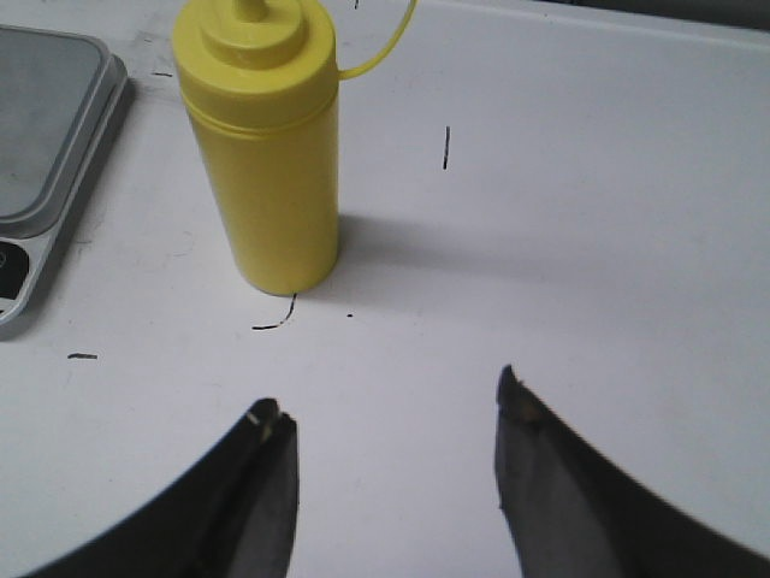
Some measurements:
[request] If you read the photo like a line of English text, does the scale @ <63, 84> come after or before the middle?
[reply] Before.
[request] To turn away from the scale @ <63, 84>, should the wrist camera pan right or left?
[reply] Right.
